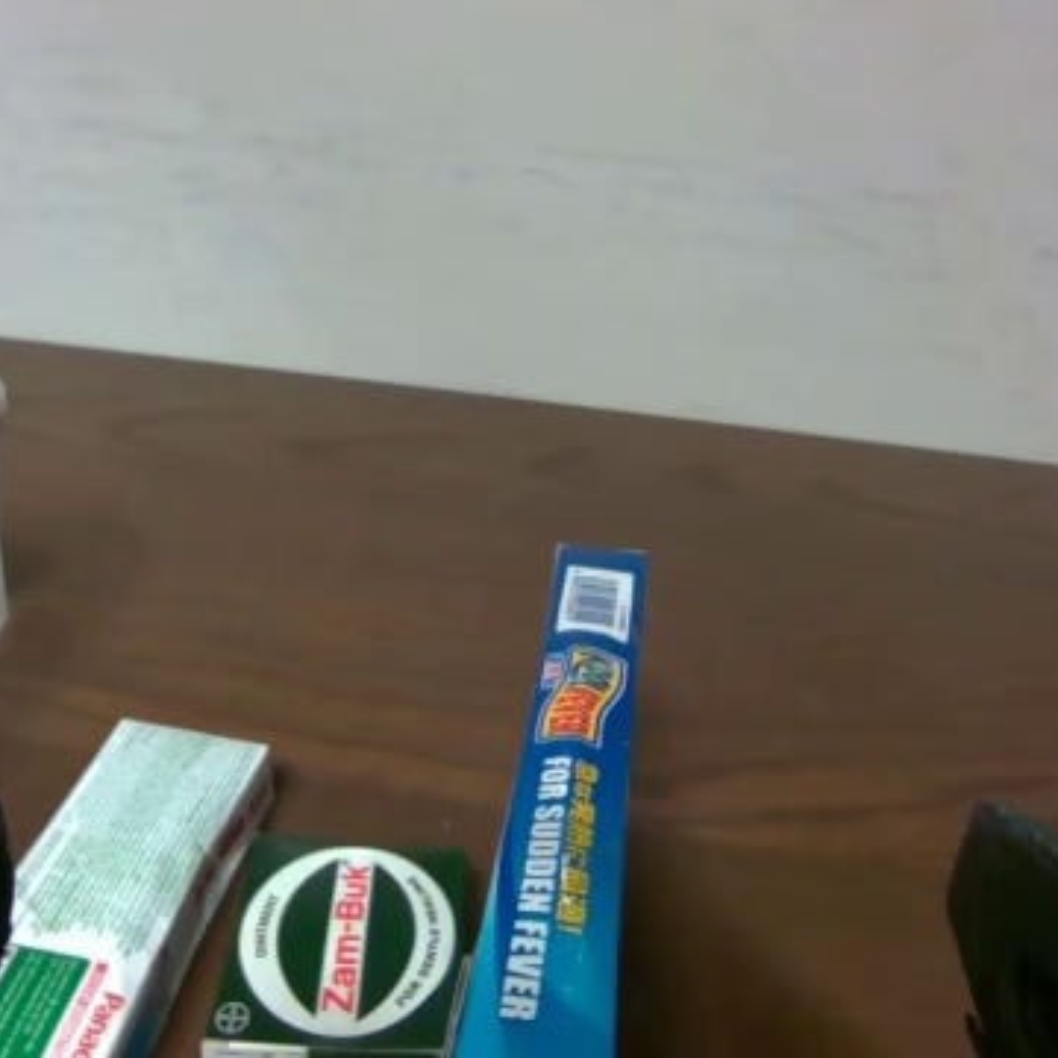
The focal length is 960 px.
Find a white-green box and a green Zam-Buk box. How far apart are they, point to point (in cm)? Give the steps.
White-green box: pixel (124, 900), depth ≈ 24.9 cm
Green Zam-Buk box: pixel (348, 941), depth ≈ 24.7 cm
Difference across the image ≈ 6.0 cm
Depth difference = 24.9 − 24.7 = 0.2 cm
Straight-line distance = √(difference across the image² + depth difference²) = √(6.0² + 0.2²) = 6.0 cm
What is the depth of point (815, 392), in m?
0.601
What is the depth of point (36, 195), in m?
0.581
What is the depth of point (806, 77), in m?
0.510
